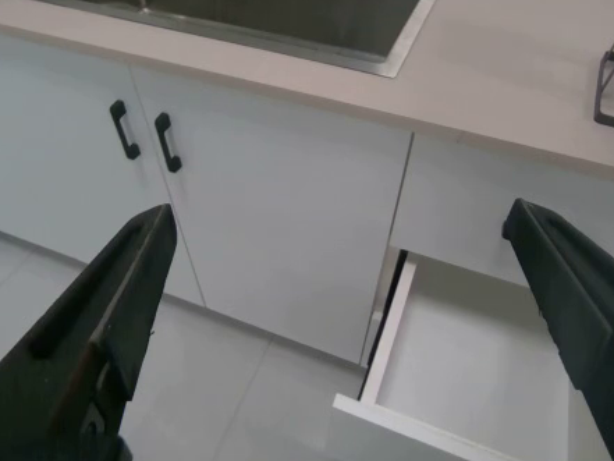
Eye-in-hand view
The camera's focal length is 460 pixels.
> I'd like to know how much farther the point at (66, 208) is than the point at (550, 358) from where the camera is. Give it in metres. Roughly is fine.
0.21 m
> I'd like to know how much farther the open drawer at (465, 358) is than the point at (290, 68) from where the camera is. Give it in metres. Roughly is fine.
0.21 m
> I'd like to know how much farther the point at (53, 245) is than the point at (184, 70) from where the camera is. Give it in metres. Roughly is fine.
0.60 m
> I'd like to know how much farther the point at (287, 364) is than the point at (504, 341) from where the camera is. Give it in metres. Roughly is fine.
0.35 m
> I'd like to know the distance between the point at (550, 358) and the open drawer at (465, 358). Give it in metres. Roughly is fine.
0.15 m
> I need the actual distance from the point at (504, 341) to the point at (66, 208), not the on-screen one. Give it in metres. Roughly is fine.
0.92 m
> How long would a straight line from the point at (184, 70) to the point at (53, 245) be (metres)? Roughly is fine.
0.81 m
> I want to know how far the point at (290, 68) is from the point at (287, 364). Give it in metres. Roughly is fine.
0.78 m
